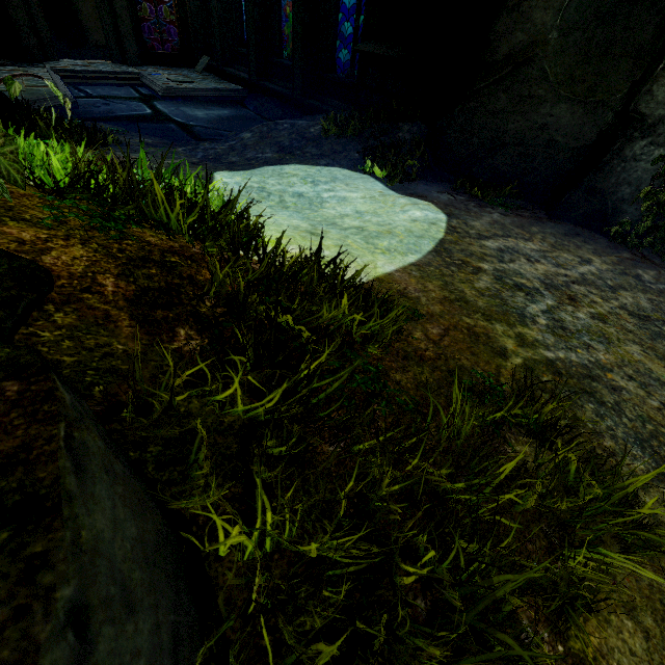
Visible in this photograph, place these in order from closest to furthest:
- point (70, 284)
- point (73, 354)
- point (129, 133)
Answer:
1. point (73, 354)
2. point (70, 284)
3. point (129, 133)

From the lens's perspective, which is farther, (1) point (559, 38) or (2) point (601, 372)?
(1) point (559, 38)

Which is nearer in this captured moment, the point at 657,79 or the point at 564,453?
the point at 564,453

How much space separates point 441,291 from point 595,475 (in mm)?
1895

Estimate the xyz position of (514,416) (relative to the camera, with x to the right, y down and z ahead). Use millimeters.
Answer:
(1033, 474, 1884)

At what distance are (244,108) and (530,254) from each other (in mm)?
11732

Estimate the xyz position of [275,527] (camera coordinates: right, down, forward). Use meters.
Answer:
(-0.20, 0.67, 1.15)

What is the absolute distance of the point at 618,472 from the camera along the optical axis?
5.45ft

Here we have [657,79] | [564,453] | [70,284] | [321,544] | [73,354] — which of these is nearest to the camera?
[321,544]

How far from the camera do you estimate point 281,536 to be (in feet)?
3.10

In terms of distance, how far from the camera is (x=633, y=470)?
1.64m

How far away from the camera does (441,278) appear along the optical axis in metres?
3.41

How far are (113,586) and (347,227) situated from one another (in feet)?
13.8

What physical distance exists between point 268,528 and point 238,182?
231 inches

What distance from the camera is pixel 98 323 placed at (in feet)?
4.43

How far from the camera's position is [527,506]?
4.79ft

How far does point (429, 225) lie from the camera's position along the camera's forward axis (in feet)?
15.8

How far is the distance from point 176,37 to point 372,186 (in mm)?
25769

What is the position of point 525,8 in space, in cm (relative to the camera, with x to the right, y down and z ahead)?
(274, -459, 472)

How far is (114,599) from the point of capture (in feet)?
1.90

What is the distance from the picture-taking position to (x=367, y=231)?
13.7ft

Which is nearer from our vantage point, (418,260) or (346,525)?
(346,525)

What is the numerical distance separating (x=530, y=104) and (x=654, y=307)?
3491mm
